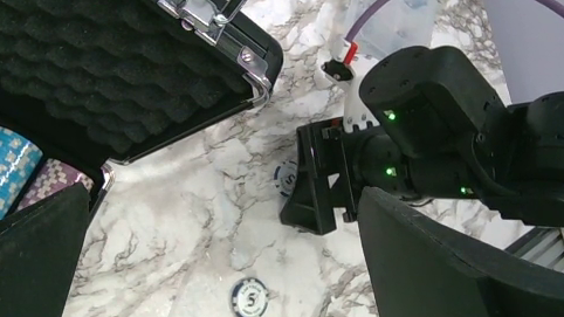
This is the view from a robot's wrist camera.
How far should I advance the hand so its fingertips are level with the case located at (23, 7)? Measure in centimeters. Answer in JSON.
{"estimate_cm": 12.2}
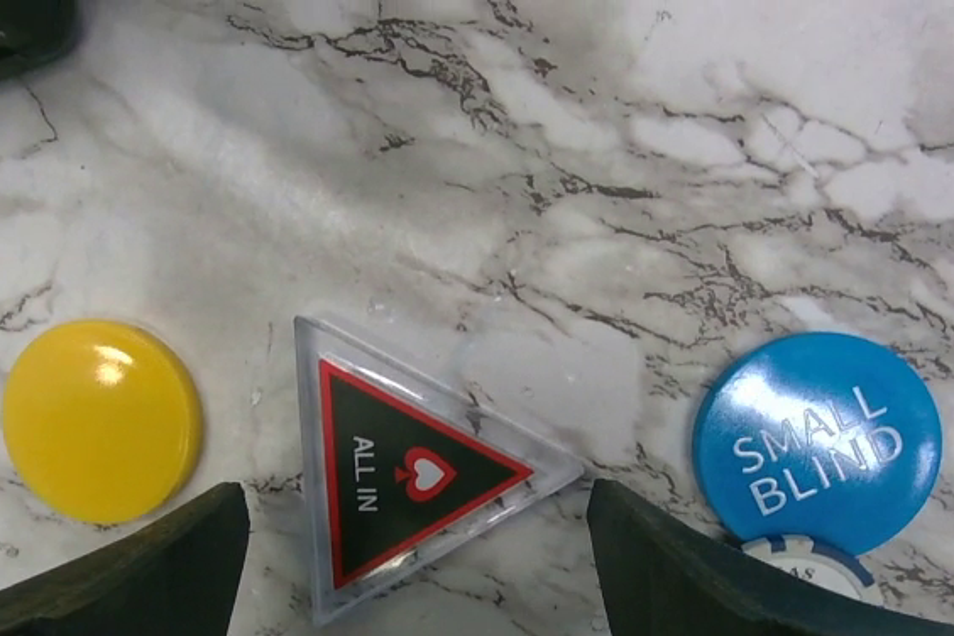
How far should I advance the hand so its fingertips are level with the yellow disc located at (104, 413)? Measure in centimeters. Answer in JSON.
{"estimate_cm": 2.2}
